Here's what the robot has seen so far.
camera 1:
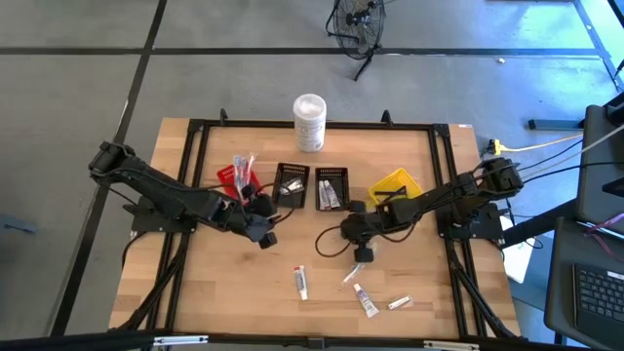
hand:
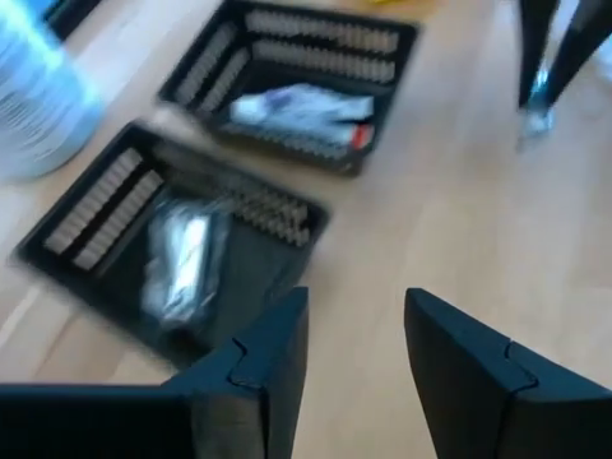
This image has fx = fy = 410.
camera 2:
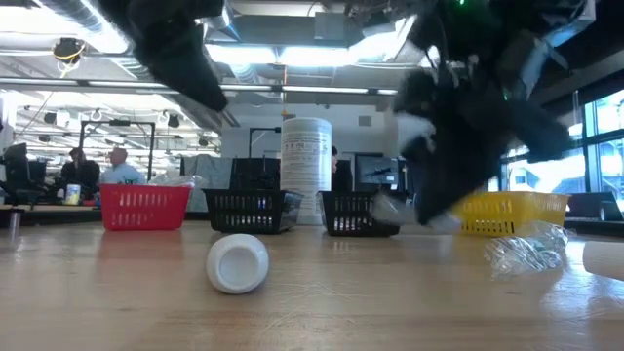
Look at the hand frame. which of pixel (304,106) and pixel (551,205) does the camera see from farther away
My answer is pixel (304,106).
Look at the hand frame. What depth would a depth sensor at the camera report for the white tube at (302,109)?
0.304 meters.
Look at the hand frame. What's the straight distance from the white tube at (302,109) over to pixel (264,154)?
0.044 meters or so.
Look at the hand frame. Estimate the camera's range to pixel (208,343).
It's 0.252 meters away.
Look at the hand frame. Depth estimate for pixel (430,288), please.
Maybe 0.250 meters.
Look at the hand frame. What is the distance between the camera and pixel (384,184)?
Close to 0.287 meters.
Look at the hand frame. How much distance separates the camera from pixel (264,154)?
Roughly 0.312 meters.
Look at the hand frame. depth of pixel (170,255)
Roughly 0.268 meters.
